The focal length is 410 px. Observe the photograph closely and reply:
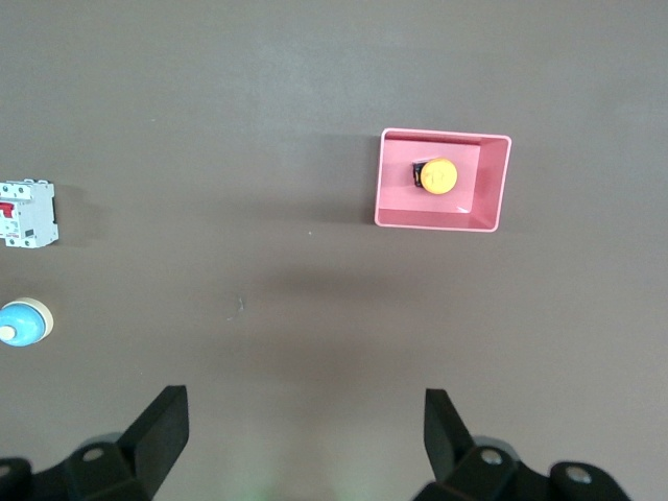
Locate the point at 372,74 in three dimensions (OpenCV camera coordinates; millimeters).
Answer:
(43, -215, 487)

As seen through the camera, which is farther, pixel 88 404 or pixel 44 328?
pixel 88 404

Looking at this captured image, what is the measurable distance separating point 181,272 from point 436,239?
0.35 metres

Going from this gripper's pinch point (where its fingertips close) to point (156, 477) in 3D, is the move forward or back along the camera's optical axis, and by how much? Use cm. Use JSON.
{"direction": "back", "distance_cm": 4.0}

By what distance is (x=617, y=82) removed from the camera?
1.630 ft

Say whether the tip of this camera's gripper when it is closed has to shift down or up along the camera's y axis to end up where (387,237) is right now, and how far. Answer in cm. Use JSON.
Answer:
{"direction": "up", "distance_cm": 7.9}

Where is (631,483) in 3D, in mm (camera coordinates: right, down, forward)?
(487, 382, 662)

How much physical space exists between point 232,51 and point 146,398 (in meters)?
0.50

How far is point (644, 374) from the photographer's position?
0.61m

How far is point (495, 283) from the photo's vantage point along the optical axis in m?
0.56

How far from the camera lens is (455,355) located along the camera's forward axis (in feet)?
1.94

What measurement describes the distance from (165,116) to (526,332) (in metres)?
0.57

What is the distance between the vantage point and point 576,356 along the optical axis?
1.958ft

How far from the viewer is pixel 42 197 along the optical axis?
19.40 inches

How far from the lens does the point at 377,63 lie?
19.07 inches

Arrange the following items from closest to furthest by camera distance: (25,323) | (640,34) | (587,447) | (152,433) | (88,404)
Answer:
1. (152,433)
2. (640,34)
3. (25,323)
4. (88,404)
5. (587,447)

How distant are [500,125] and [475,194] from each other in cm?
9.1

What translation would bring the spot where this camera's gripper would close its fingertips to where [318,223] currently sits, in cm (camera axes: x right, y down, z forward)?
(-1.3, -9.7, 37.0)

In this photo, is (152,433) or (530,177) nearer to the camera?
(152,433)

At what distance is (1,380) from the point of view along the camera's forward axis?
58.3 cm

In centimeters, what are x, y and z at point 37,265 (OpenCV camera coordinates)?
(-40.4, 1.8, 53.9)

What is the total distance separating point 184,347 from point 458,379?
1.329ft

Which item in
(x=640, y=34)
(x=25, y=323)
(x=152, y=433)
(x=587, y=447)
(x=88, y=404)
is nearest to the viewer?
(x=152, y=433)

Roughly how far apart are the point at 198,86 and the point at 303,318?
0.33 metres

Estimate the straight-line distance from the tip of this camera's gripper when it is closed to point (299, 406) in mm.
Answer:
478

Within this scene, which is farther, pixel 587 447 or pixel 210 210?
pixel 587 447

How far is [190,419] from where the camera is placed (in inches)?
23.93
